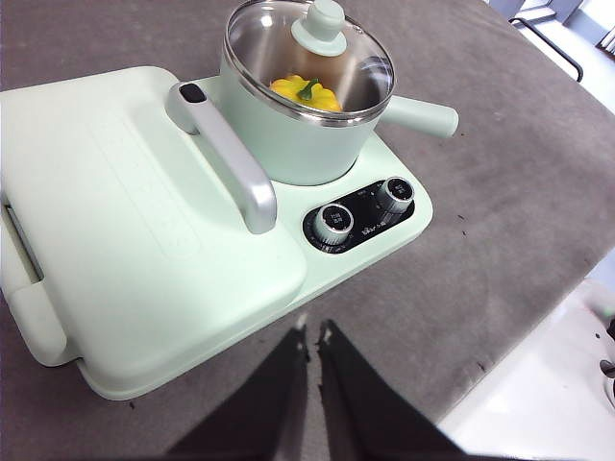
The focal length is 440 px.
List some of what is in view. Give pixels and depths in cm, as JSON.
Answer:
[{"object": "pumpkin", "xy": [306, 93], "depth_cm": 39.6}, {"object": "lid", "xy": [307, 58], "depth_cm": 37.3}, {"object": "small steamer", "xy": [288, 144], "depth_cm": 37.1}]

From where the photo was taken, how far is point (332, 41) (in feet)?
1.186

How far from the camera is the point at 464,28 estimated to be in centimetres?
81.9

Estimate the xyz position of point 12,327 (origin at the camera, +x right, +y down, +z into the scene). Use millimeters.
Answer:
(-229, 73, 331)

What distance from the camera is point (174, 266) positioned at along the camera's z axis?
0.305m

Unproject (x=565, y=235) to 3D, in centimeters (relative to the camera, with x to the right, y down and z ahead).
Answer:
(32.9, 0.6, 57.5)

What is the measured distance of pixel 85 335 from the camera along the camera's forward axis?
268 millimetres

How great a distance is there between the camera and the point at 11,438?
292 mm

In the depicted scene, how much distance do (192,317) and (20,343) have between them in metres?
0.145

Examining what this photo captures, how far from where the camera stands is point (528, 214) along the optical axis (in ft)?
1.896

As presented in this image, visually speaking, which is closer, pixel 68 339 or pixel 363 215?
pixel 68 339

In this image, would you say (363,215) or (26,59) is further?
(26,59)

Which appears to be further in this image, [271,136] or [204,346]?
[271,136]

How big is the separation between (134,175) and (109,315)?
11.2cm

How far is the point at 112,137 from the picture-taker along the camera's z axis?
34.7 cm

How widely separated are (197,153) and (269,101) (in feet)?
0.241

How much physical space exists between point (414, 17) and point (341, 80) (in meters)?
0.487

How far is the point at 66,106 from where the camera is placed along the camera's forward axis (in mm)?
351
